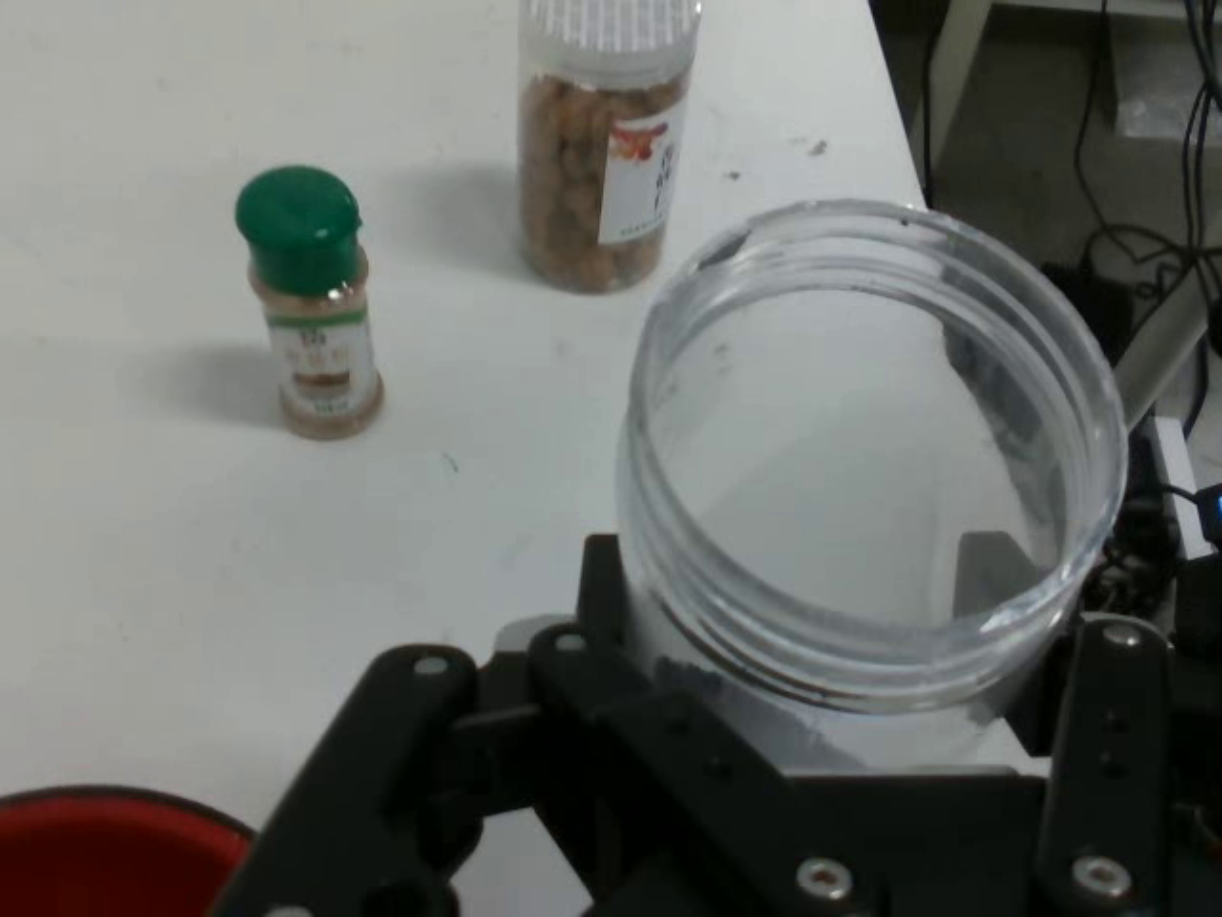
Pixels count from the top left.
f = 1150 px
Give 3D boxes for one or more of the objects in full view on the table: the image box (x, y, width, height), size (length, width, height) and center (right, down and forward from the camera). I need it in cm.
- green-capped spice bottle: [235, 166, 149, 273]; [3.5, 3.3, 10.1]; [-9.8, -4.7, 39.3] cm

